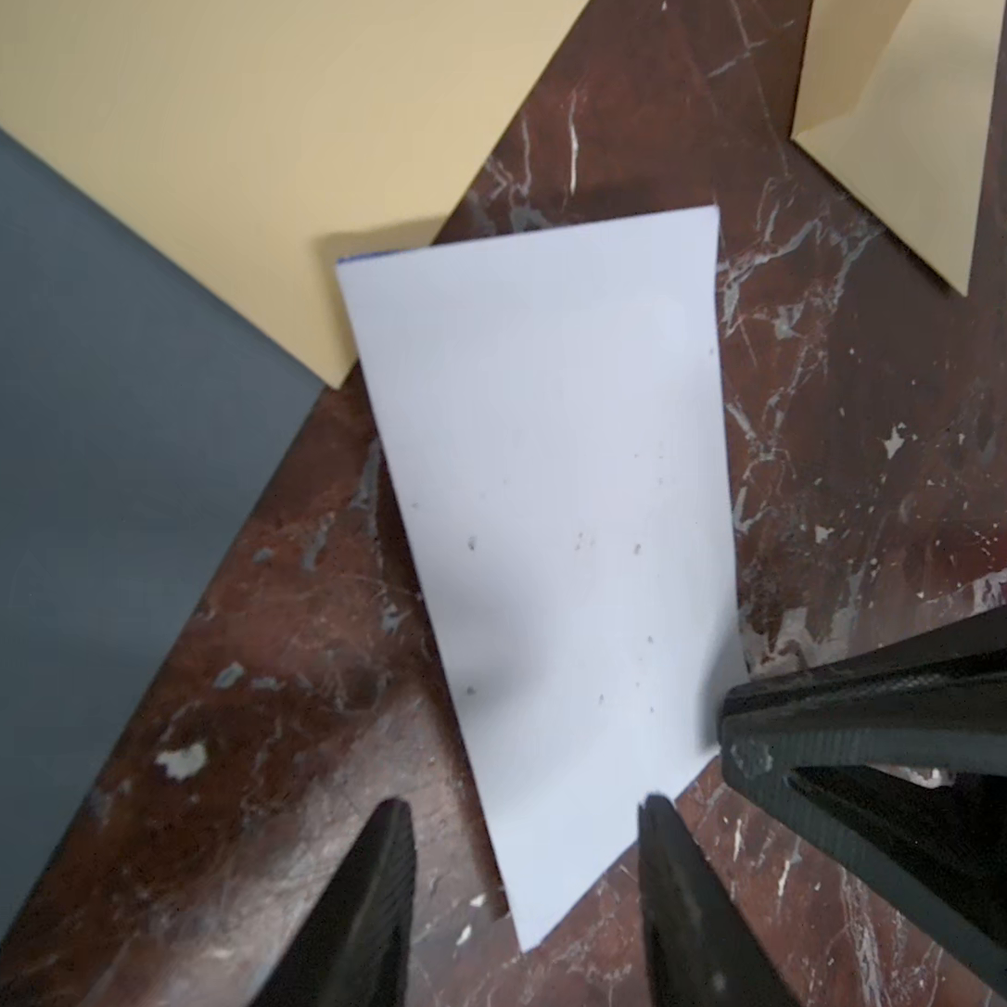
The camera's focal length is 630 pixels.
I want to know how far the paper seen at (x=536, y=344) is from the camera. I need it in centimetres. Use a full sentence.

Relative to the camera, the paper seen at (x=536, y=344) sits at a depth of 12.3 centimetres.

